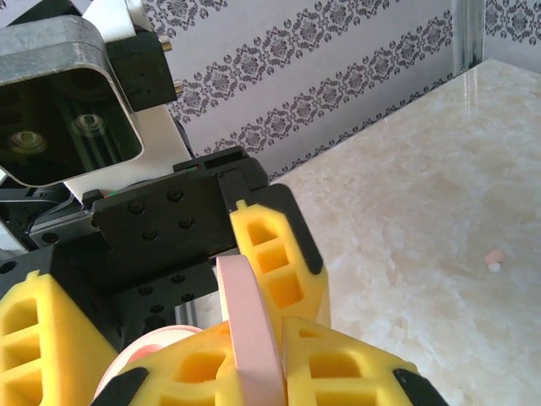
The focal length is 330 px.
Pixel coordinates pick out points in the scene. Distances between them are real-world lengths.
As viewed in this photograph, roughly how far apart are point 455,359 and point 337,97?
51.7cm

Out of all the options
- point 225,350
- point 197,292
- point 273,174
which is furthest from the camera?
point 273,174

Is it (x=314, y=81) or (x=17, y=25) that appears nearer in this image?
(x=17, y=25)

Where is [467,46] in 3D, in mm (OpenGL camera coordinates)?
(407, 331, -679)

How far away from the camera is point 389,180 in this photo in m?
0.553

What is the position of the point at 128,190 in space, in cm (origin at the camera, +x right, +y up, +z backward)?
(-5.8, 0.6, -13.5)

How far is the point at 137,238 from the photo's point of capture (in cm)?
14.1

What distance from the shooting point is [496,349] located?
340mm

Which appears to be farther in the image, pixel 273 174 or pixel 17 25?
pixel 273 174

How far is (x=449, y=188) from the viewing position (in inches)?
19.42

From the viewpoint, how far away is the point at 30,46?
8.5 cm

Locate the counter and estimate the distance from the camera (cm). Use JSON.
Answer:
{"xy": [439, 169], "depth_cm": 52.5}

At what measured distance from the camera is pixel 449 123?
582mm

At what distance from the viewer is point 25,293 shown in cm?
10.7

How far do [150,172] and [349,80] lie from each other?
2.016 feet

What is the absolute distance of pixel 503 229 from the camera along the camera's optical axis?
0.420 m

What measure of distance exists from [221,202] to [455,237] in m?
0.401

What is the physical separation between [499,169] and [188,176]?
50.3 cm
